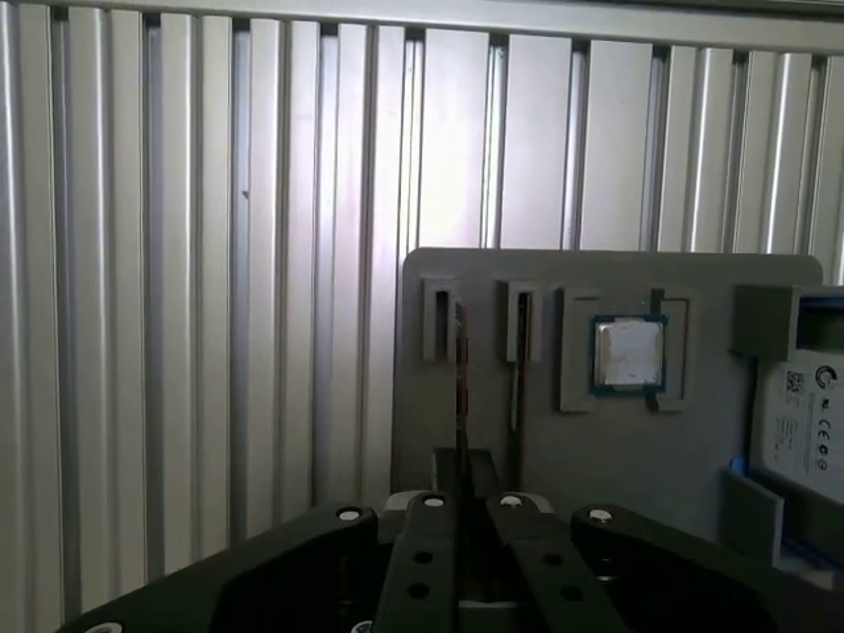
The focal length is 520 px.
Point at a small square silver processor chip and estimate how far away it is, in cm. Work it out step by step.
Pixel: (628, 343)
Opposite edges: (627, 388), (630, 318)
Apparent size = √((630 - 627)² + (388 - 318)²) = 70 px
True size ≈ 3.2 cm
Depth = focal length × true size / apparent size = 520 × 3.2 / 70 = 23.8 cm
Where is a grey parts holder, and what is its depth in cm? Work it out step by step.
Pixel: (649, 455)
Opposite edges: (396, 384), (747, 397)
Apparent size = √((747 - 396)² + (397 - 384)²) = 351 px
True size ≈ 17.1 cm
Depth = focal length × true size / apparent size = 520 × 17.1 / 351 = 25.3 cm
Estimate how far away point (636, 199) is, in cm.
25.0
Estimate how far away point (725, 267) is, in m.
0.247
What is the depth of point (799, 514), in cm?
22.1
